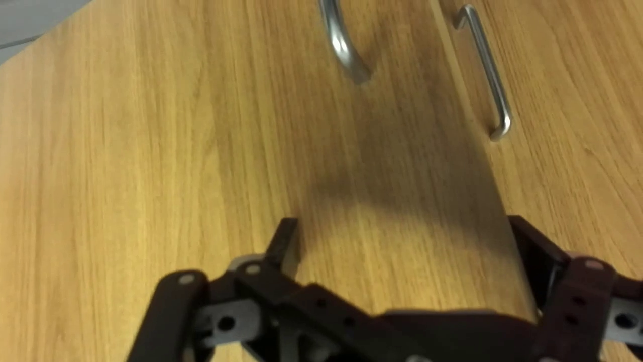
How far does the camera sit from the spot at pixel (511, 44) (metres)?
0.295 metres.

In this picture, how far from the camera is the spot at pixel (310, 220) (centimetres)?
15.7 centimetres.

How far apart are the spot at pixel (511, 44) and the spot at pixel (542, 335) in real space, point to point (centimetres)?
28.0 centimetres.

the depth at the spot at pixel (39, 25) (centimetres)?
79.4 centimetres.

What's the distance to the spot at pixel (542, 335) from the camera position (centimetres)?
7.7 centimetres.

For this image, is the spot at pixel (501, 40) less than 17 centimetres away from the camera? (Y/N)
N.

